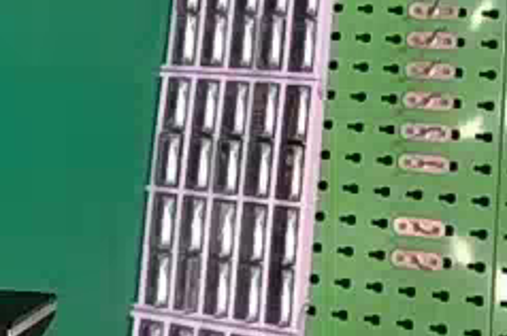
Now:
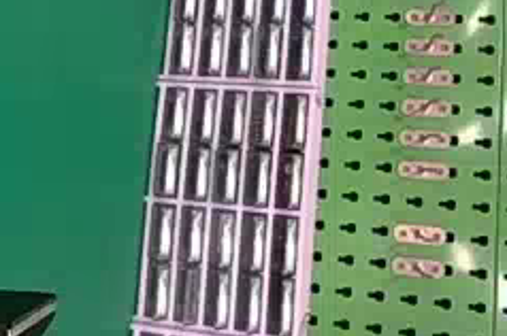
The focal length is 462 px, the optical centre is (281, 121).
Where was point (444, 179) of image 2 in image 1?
[444, 173]
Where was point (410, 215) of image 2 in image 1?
[409, 208]
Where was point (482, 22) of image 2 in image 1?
[486, 16]
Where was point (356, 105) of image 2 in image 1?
[358, 97]
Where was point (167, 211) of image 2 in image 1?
[168, 200]
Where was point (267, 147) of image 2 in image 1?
[268, 138]
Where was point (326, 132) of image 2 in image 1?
[328, 124]
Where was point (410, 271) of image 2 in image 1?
[408, 263]
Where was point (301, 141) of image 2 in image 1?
[302, 132]
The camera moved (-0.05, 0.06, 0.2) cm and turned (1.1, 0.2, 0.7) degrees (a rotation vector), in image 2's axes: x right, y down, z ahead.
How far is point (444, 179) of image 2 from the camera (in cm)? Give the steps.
Same point in image 1: (444, 173)
Lens distortion: small
Without the rotation = (444, 173) rotated by (-1.1, -0.2, -0.7) degrees = (443, 180)
Parallax in x = 443 - 444 = -1 px, too small to triangulate
Depth by eye ≈ 71.2 cm
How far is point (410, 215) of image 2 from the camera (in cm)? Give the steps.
Same point in image 1: (409, 208)
Lens distortion: small
Without the rotation = (409, 208) rotated by (-1.1, -0.2, -0.7) degrees = (409, 216)
Parallax in x = 409 - 410 = -1 px, too small to triangulate
Depth by eye ≈ 71.3 cm
